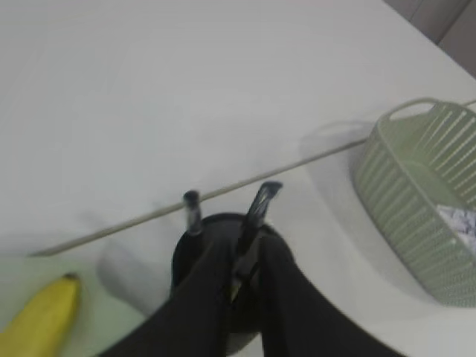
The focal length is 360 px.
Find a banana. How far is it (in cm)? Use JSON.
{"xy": [37, 332], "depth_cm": 24.2}
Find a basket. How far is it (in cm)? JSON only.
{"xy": [417, 166], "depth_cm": 47.2}
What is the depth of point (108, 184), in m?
0.36
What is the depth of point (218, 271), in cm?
9.4
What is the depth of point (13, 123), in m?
0.38
